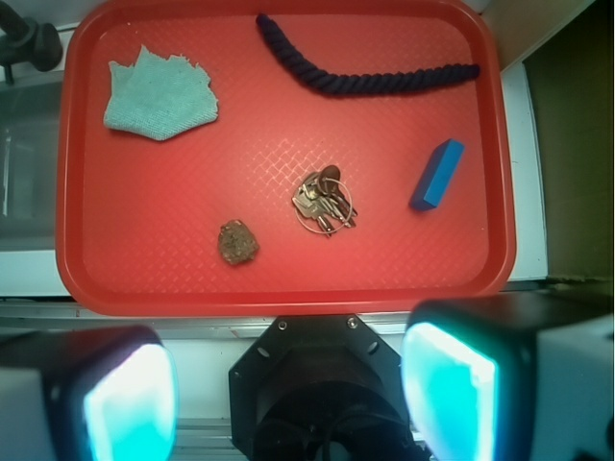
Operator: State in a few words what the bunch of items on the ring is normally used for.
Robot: opening locks
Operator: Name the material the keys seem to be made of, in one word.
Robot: metal
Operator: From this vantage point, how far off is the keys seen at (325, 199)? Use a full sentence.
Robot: The z-distance from the camera to the keys seen at (325, 199) is 0.281 meters.
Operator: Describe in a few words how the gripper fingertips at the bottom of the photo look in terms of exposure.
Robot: bright, overexposed cyan glow
